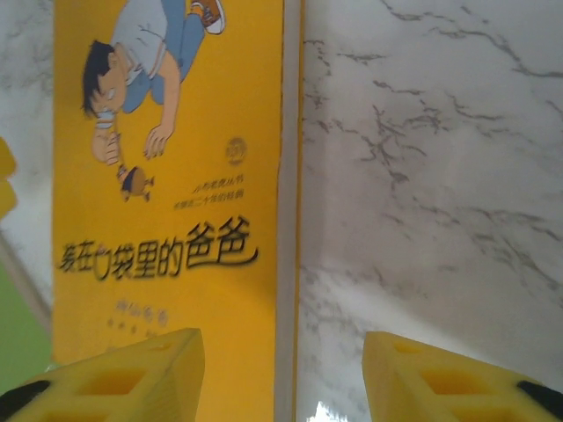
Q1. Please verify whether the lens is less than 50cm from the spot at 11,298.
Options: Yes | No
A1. Yes

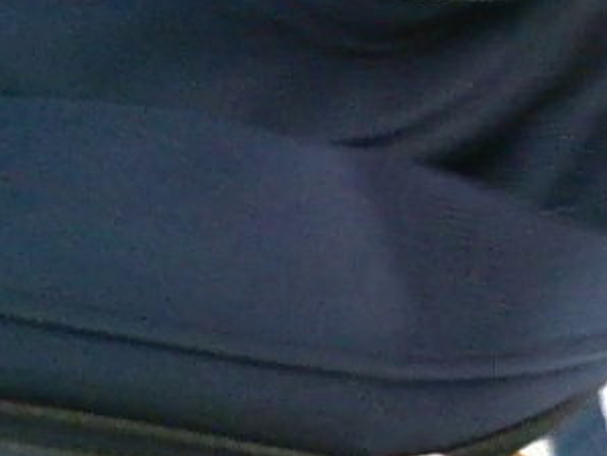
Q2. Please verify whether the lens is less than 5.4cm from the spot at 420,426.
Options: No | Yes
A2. No

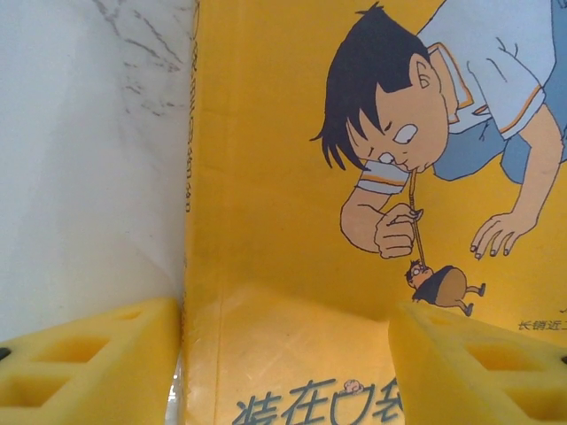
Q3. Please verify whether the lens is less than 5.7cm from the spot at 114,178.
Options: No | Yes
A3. No

